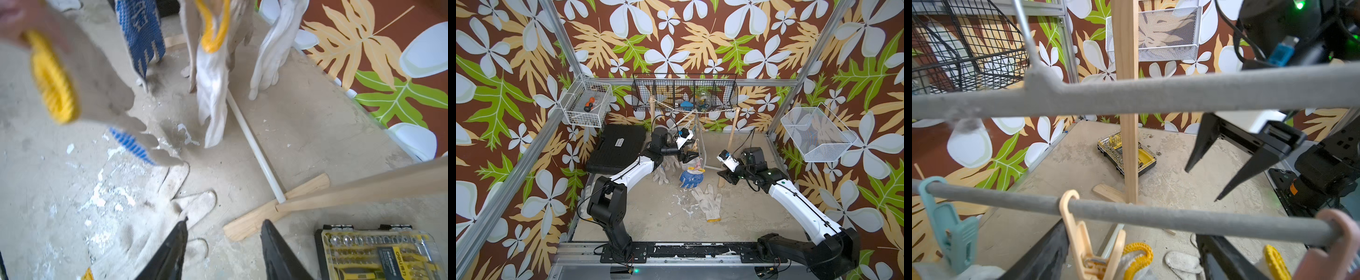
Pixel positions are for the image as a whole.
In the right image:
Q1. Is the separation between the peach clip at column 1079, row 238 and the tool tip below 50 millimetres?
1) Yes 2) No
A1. 1

